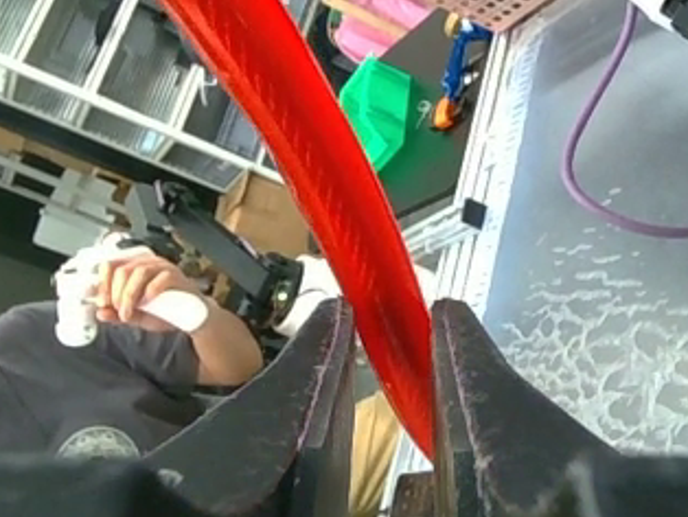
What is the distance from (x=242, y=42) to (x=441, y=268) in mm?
889

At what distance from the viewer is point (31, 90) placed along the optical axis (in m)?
3.995

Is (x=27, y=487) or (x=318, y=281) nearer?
(x=27, y=487)

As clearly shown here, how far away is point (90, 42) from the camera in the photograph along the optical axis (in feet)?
13.170

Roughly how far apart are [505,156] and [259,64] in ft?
2.804

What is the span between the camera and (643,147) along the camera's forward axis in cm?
71.5

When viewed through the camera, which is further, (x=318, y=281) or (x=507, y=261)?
(x=318, y=281)

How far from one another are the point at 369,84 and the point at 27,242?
12.305 feet

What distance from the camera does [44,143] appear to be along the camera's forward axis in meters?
4.134

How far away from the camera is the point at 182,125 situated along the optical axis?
403.8 centimetres

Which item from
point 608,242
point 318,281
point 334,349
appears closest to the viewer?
point 334,349

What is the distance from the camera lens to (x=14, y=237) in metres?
4.629

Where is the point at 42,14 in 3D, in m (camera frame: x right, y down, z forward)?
(-1.323, -1.078, 3.822)

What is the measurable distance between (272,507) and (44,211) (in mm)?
4739

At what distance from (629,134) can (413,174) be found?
1.621 ft

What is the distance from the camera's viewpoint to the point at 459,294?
3.038 ft

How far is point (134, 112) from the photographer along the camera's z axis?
13.040 feet

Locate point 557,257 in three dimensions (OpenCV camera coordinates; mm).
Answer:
(195, -1, 775)

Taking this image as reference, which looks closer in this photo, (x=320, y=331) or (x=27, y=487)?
(x=27, y=487)

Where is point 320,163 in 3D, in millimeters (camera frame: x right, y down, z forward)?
(-3, -13, 121)

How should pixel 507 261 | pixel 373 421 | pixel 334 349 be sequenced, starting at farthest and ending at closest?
pixel 373 421
pixel 507 261
pixel 334 349

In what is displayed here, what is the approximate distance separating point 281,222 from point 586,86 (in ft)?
10.337

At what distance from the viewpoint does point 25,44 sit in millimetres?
3826
